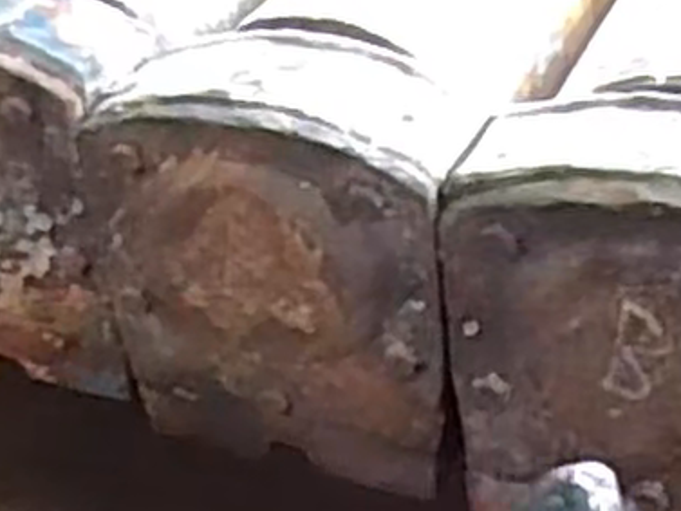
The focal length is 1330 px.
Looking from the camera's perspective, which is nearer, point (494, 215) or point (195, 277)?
point (494, 215)

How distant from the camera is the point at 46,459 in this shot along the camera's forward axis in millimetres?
1112

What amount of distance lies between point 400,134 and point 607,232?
0.300 feet

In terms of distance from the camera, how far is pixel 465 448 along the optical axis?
22.25 inches

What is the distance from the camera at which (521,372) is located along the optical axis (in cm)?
51.9

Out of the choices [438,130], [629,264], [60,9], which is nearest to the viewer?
[629,264]

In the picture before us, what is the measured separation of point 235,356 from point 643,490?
180 mm

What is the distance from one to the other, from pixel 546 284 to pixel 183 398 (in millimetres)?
203

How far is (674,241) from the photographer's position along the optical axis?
45.6 cm

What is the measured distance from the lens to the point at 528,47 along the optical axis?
0.62 meters

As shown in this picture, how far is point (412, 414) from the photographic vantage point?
558 mm

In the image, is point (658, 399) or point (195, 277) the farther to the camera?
point (195, 277)

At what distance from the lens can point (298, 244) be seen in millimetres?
522

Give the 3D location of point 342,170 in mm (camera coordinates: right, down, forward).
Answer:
(1, -32, 500)

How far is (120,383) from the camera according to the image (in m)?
0.64

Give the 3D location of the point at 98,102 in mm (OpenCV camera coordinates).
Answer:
(-102, -65, 562)

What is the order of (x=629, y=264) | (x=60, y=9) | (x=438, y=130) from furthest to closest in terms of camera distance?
(x=60, y=9) > (x=438, y=130) > (x=629, y=264)

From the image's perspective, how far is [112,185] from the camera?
55.8 cm

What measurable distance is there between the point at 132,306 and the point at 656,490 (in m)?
0.24

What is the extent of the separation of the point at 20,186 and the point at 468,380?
21.4 cm

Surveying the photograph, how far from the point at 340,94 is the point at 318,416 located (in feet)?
0.48

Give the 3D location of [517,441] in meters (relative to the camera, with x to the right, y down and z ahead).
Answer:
(0.072, 0.075, 0.546)
